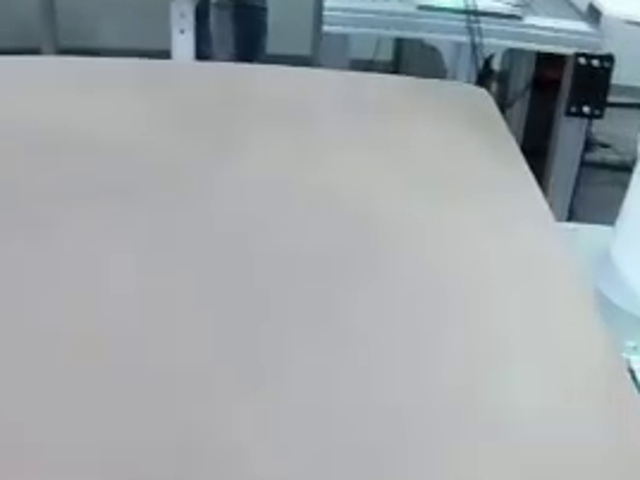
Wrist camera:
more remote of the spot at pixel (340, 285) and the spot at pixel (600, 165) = The spot at pixel (600, 165)
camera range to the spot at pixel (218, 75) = 84.4 cm
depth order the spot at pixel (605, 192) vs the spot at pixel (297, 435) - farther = The spot at pixel (605, 192)
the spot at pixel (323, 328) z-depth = 50.1 cm
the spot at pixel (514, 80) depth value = 221.7 cm
